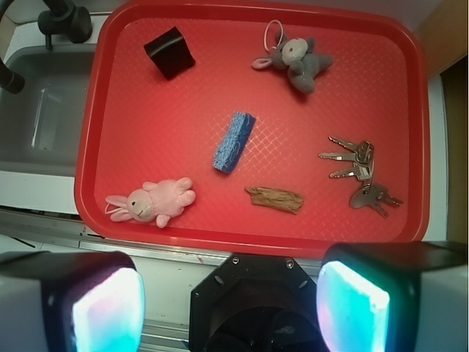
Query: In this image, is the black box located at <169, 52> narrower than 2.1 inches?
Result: Yes
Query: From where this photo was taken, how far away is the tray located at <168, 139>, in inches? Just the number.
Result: 11.5
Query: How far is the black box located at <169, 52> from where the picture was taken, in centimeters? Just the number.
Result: 26.1
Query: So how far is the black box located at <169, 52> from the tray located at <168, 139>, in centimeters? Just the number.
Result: 9.7
